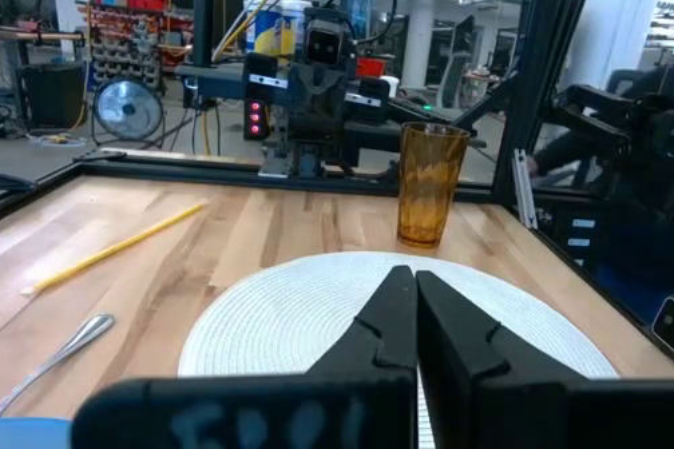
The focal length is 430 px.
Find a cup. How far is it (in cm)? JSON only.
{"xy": [433, 146], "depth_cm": 49.8}
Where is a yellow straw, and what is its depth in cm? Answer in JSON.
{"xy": [56, 279], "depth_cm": 36.3}
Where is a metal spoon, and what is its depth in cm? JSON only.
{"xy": [91, 329], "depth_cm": 31.6}
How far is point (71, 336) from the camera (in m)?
0.31
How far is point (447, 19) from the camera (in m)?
3.49
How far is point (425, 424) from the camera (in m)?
0.28
